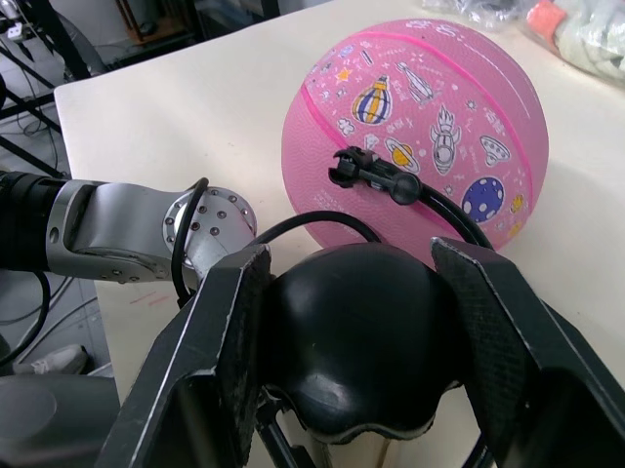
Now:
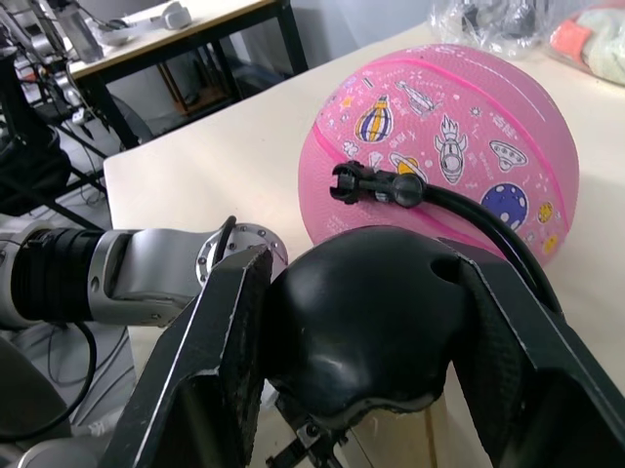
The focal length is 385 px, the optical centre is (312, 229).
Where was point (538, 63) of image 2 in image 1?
[512, 39]
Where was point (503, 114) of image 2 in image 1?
[495, 110]
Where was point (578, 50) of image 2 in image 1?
[551, 31]
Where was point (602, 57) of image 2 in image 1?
[571, 41]
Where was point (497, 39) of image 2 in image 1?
[477, 8]
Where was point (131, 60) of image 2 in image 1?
out of view
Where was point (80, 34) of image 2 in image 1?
out of view
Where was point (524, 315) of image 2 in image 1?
on the gripper
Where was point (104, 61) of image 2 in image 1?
out of view
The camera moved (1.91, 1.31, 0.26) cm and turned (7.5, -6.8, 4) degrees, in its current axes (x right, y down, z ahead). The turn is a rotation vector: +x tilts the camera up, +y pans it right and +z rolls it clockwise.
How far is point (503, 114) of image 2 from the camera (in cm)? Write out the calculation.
Same point in image 1: (495, 110)
Lens distortion: small
Without the rotation = (495, 110) rotated by (-7.5, 6.8, -4) degrees = (539, 143)
Shift in x = 539 − 503 = 36 px
Pixels from centre = 539 − 312 = 227 px
Depth = (focal length × move right − pixels from centre × move ahead) ÷ shift = (385 × 1.91 − 227 × 0.26) ÷ 36 = (735.35 − 59.02) ÷ 36 = 676.33 ÷ 36 = 18.8 cm
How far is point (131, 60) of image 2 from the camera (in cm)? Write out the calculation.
Same point in image 1: out of view, so can't triangulate
Estimated depth ≈ 128.3 cm
